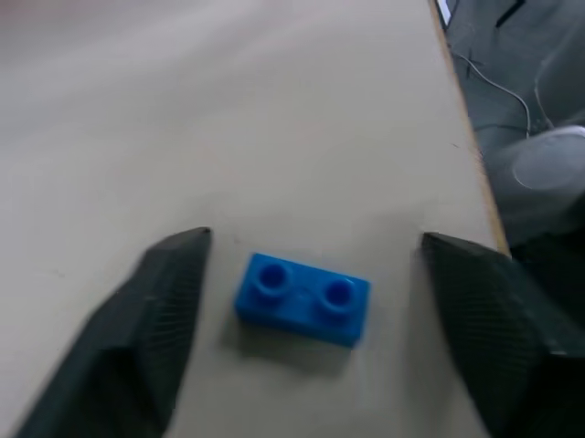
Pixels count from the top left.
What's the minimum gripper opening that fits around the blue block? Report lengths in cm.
1.6 cm
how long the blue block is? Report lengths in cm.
3.0 cm
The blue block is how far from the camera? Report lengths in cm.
8.5 cm
